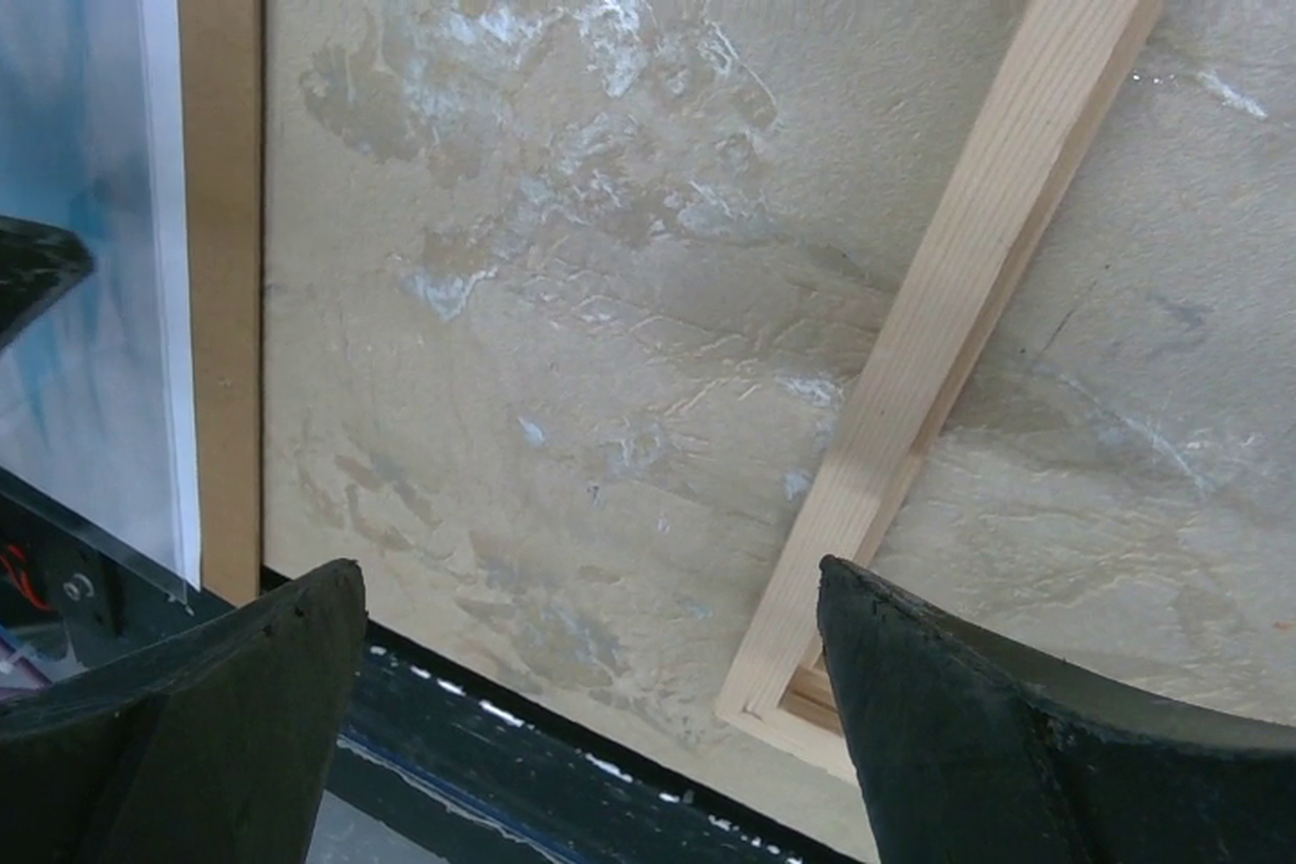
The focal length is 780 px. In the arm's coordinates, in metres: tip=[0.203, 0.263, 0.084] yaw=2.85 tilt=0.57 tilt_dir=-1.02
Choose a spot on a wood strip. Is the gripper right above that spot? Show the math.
Wood strip: at (1079, 40)
Spot straight below the gripper: (703, 441)
Error right in the image ≈ 0.063 m
Error up in the image ≈ 0.092 m
Image right, in the arm's axes = (cos(yaw), sin(yaw)) = (cos(2.85), sin(2.85)) = (-0.958, 0.287)
Image up, in the arm's axes = (-sin(yaw), cos(yaw)) = (-0.287, -0.958)
Move = error right × image right + error up × image up = 0.063 × (-0.958, 0.287) + 0.092 × (-0.287, -0.958) = (-0.087, -0.070) m
Goal = tip + move = (0.203, 0.263) + (-0.087, -0.070) = (0.116, 0.193) m
Distance to move = √((-0.087)² + (-0.070)²) = 0.112 m
Lined up (within 0.02 m)? 0.112 ≥ 0.02, so no
